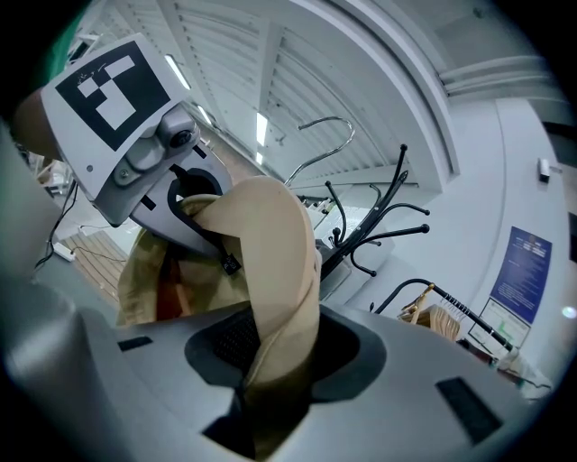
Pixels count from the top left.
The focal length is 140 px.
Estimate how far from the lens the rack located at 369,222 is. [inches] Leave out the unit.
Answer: 16.0
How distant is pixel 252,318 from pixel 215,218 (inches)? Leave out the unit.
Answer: 3.4
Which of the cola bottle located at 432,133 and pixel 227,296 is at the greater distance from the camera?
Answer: Not found
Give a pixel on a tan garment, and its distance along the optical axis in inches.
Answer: 279,263, 3.2in
